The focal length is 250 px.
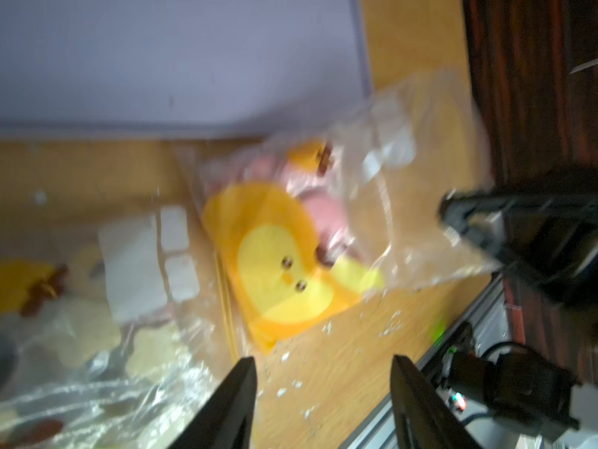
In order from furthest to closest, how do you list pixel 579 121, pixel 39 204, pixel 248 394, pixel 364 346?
1. pixel 579 121
2. pixel 364 346
3. pixel 39 204
4. pixel 248 394

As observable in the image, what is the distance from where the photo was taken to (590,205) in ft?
0.361

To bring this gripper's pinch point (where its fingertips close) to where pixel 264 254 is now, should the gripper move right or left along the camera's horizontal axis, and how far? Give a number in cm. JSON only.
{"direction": "left", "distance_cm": 3.0}

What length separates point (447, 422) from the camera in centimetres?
6.1

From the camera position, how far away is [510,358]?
0.318m

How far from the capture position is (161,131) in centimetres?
18.5

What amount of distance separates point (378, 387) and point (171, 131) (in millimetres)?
346

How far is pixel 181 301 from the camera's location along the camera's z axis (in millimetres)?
172

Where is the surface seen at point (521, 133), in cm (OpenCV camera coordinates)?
(46.1, -17.8, 48.5)

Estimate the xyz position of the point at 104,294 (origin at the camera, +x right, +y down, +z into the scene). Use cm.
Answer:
(-10.1, 3.4, 14.0)

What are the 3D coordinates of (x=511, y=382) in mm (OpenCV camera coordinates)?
(275, 191, 301)

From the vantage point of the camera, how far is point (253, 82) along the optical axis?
0.224m

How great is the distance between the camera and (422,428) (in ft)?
0.210

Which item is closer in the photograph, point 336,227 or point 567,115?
point 336,227

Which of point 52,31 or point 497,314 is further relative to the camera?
point 497,314

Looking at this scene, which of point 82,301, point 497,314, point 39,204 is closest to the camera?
point 82,301

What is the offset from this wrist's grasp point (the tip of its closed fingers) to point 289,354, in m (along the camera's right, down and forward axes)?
(-0.016, 0.065, 0.148)

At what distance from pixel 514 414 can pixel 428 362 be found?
0.364 feet

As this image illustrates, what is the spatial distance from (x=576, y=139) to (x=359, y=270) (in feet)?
1.854

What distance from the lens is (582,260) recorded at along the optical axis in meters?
0.110

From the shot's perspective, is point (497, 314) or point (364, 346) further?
point (497, 314)

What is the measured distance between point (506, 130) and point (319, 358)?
581 mm

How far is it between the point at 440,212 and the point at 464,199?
1.5 cm

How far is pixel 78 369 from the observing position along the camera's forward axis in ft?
0.419

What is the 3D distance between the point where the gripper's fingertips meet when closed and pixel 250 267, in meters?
0.087

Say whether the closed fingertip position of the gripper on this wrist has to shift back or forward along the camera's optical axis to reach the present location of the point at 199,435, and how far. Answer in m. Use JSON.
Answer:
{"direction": "back", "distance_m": 0.033}

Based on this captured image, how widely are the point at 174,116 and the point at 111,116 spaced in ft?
0.118
